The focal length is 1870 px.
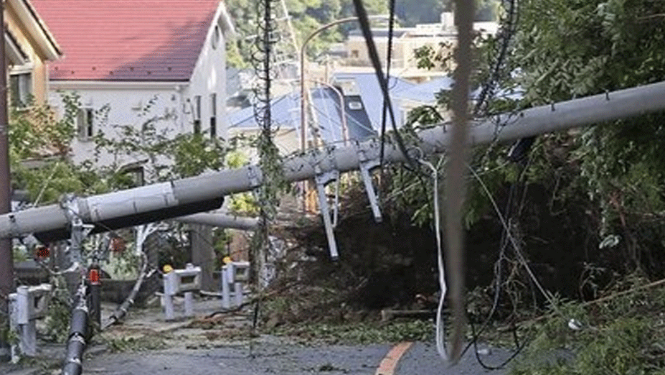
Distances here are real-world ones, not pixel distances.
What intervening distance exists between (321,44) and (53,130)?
13.6m

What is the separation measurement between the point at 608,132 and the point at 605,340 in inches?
135

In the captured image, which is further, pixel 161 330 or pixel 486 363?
pixel 161 330

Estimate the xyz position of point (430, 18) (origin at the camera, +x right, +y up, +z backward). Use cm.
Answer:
(120, 209, -2306)

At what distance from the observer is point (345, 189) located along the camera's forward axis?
29.1 metres

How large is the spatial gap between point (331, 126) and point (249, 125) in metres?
14.8

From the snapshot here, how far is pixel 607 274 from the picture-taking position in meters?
27.1

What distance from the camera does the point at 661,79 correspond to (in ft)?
65.6

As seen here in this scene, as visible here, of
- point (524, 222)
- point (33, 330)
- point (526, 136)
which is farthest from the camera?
point (524, 222)

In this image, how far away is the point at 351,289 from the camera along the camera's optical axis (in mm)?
28210

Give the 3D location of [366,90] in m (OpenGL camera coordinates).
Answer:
(1.24, 3.48, -67.38)

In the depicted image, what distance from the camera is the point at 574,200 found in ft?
89.3

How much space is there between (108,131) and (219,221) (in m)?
21.2

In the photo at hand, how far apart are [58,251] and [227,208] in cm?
1694

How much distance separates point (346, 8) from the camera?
2489 cm

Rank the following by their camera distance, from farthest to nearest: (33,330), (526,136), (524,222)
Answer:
(524,222) > (33,330) > (526,136)

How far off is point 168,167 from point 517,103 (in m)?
18.4

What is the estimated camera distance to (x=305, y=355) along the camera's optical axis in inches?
877

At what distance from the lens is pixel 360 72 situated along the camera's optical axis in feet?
225

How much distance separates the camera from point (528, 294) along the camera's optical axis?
2661 centimetres

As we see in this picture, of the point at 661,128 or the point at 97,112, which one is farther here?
the point at 97,112

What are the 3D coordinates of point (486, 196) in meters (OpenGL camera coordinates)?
(1.79, -0.10, -21.60)

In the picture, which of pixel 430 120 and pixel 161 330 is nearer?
pixel 430 120
